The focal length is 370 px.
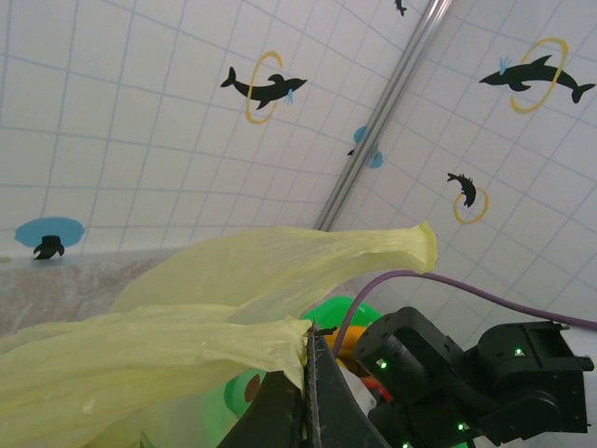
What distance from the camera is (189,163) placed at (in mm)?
643

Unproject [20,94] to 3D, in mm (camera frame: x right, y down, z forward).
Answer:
(-333, -158, 435)

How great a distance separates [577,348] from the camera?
28.1 cm

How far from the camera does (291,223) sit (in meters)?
0.933

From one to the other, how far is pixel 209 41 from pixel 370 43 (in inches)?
14.25

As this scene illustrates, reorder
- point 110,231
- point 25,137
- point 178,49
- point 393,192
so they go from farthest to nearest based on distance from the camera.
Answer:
1. point 393,192
2. point 110,231
3. point 178,49
4. point 25,137

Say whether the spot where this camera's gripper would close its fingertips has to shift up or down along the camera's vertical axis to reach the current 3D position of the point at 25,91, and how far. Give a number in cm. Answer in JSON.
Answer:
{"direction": "up", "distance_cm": 19.4}

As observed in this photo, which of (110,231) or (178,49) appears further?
(110,231)

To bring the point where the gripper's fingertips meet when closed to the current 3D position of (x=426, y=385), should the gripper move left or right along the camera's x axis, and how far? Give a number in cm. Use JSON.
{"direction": "right", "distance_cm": 10.7}

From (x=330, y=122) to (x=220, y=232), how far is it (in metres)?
0.341

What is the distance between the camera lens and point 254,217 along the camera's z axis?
2.733 ft

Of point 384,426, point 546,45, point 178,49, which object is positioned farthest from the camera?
point 546,45

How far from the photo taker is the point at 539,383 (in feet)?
0.884

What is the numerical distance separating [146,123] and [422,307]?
2.230ft

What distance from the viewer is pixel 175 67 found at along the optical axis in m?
0.533

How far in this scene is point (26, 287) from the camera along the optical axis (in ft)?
1.596

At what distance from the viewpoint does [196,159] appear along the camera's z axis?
646mm

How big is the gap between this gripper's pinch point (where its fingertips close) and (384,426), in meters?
0.300

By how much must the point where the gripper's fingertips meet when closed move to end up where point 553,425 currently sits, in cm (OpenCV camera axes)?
(18.3, 11.1, 16.5)

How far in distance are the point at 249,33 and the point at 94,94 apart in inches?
9.86

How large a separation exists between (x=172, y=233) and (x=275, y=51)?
384 mm

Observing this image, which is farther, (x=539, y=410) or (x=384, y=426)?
(x=384, y=426)

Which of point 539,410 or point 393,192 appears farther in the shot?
point 393,192

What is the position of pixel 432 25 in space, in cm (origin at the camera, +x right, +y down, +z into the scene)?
(29.3, -43.4, 78.6)

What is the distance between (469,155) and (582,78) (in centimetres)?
21.8

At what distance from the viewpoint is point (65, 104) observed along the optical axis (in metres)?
0.471

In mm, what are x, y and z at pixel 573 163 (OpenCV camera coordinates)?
(492, -110, 645)
